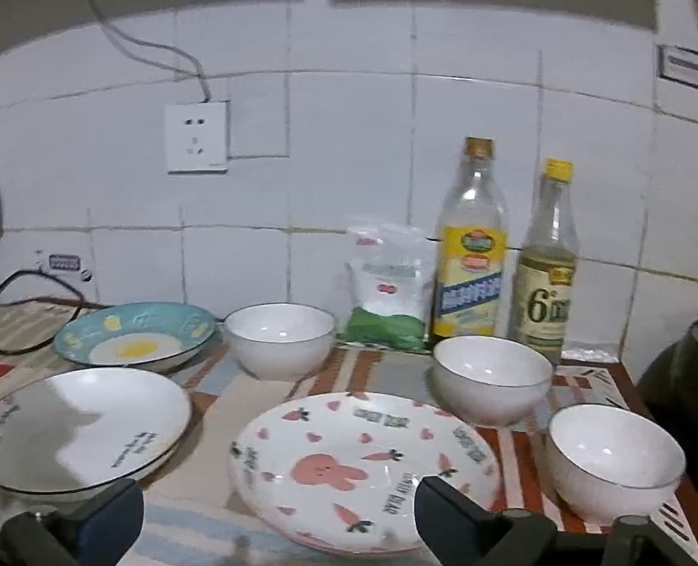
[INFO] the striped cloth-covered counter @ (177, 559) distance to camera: 0.298 meters.
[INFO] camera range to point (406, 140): 0.626 meters.
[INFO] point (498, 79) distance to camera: 0.588 meters.
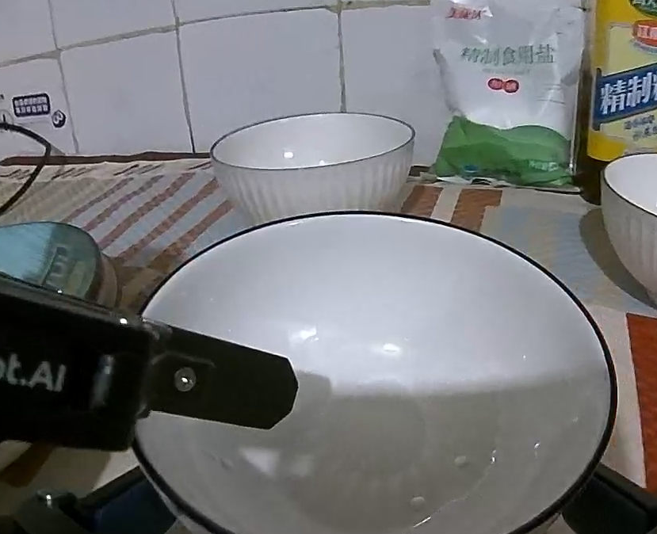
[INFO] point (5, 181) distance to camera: 0.565 meters.
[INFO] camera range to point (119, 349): 0.078 meters.
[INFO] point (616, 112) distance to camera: 0.340 meters.
